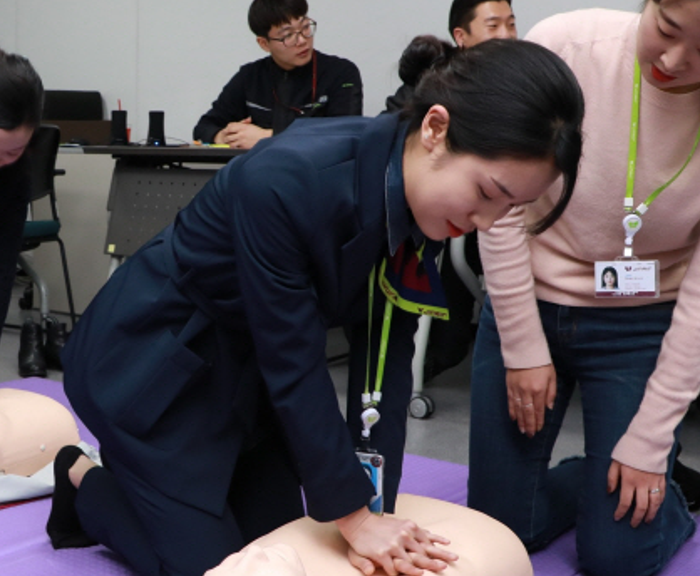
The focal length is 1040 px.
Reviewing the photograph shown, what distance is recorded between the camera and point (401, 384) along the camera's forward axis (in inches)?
59.5

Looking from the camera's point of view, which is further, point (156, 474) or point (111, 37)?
point (111, 37)

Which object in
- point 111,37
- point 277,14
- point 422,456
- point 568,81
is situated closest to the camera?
point 568,81

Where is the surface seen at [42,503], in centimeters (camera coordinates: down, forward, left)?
(41, 193, 58)

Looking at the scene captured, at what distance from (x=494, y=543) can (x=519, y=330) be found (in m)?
0.39

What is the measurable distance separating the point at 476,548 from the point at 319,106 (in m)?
2.33

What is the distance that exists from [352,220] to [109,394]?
45cm

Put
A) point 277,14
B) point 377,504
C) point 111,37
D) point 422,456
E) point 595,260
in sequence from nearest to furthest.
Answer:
point 377,504, point 595,260, point 422,456, point 277,14, point 111,37

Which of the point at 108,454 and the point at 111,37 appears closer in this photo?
the point at 108,454

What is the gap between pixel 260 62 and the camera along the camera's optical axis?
3.97 metres

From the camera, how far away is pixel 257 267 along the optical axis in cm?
127

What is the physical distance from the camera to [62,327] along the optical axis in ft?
11.1

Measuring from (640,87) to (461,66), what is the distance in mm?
532

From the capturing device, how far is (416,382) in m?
2.98

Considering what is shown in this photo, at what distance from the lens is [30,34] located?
19.4 feet

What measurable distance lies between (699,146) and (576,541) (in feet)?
2.22

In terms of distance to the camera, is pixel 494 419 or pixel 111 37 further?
pixel 111 37

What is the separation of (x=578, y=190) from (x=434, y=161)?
533mm

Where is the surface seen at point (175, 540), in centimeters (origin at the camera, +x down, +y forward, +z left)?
(36, 147, 25)

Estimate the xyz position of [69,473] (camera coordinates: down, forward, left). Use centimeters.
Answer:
(31, 170, 46)

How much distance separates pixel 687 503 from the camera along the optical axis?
2.09 metres

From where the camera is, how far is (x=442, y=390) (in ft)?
11.1

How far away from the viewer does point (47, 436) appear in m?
2.07
